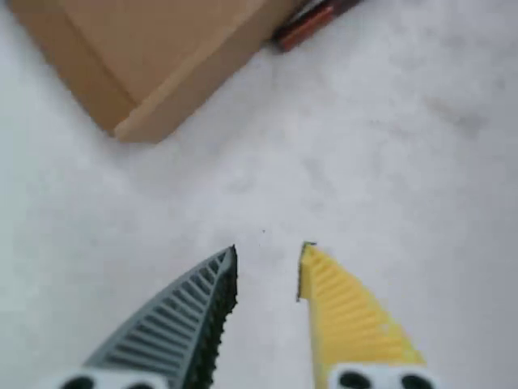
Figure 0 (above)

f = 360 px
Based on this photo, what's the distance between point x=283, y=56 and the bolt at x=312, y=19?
2.1 cm.
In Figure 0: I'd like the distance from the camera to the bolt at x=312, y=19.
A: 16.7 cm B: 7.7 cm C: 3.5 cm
A
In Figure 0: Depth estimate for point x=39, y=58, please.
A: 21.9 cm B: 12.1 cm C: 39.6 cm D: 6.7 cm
A
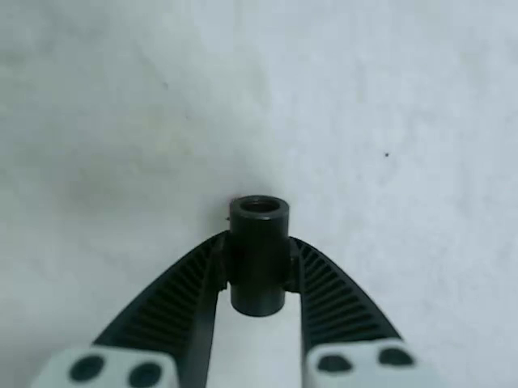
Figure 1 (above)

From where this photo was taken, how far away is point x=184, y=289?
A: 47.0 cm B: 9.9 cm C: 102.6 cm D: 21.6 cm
B
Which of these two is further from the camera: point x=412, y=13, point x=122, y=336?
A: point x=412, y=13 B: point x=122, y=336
A
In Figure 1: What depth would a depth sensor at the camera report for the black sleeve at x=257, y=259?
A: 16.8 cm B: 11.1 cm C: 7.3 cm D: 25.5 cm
B
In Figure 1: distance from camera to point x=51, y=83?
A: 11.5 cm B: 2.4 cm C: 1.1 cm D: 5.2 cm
A
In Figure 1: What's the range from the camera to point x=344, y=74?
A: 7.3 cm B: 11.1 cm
B
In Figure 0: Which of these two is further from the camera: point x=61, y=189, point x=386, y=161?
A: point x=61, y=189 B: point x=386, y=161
A
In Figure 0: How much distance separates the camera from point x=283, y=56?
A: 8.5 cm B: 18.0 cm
B
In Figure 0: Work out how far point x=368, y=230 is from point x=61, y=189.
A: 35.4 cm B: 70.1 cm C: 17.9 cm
C
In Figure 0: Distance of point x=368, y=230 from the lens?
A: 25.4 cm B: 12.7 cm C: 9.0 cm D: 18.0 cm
D
